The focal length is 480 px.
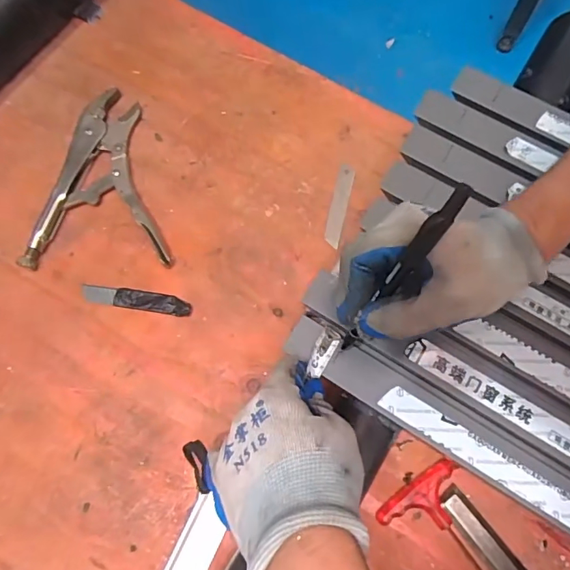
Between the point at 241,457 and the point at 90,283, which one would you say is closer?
the point at 241,457

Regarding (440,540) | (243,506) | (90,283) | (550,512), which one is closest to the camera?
(243,506)

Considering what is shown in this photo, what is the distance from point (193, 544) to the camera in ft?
1.357

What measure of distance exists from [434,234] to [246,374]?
0.245 metres

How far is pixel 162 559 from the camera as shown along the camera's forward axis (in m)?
0.416

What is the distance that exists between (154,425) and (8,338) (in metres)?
0.174

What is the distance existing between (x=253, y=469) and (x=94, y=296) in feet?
0.923

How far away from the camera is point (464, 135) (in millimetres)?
441

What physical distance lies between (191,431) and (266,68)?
41.8cm

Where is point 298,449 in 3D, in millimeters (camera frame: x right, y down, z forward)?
(8, 94, 275)

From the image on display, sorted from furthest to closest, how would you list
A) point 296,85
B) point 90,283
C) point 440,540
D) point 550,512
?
point 296,85, point 90,283, point 440,540, point 550,512

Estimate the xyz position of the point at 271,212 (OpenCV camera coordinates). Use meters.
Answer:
(-0.014, -0.078, 0.514)

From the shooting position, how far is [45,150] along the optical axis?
539 mm

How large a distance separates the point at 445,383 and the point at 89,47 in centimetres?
54.0

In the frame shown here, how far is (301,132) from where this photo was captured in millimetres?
545

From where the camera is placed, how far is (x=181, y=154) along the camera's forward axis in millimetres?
531

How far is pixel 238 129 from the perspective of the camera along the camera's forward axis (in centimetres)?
54.5

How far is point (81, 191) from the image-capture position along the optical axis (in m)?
0.507

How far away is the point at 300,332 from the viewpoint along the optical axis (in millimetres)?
383

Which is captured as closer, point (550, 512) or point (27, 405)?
point (550, 512)

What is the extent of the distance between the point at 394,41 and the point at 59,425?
1444 mm

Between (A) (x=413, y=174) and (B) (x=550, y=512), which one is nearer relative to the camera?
(B) (x=550, y=512)

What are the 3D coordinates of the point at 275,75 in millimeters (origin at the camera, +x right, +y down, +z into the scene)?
(-11, -248, 569)
